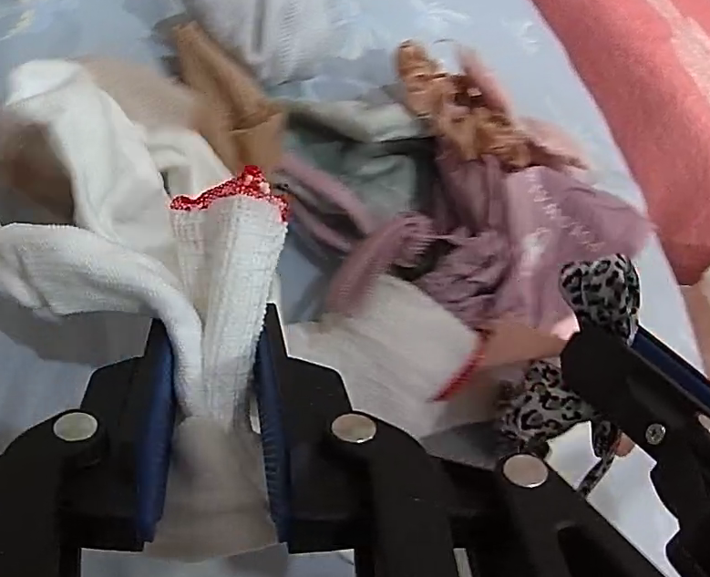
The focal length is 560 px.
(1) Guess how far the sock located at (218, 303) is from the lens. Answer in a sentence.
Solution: The scene depth at the sock located at (218, 303) is 10.5 cm.
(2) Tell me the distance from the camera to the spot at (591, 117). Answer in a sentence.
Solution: The estimated depth of the spot at (591, 117) from the camera is 37.8 cm.
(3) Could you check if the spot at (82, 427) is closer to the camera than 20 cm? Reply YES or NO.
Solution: YES
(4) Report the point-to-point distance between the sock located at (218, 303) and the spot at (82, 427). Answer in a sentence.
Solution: The distance from the sock located at (218, 303) to the spot at (82, 427) is 3.8 cm.
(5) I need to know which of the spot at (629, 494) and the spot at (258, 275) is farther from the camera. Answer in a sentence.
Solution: Between the spot at (629, 494) and the spot at (258, 275), the object deeper in the scene is the spot at (629, 494).
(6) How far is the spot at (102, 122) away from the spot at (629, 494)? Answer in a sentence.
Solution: The estimated distance from the spot at (629, 494) to the spot at (102, 122) is 27.7 cm.
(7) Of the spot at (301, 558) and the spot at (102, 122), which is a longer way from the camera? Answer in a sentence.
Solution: Of the spot at (301, 558) and the spot at (102, 122), the more remote from the camera is the spot at (301, 558).
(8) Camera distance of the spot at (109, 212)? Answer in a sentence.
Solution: The spot at (109, 212) lies at roughly 10.3 cm from the camera.
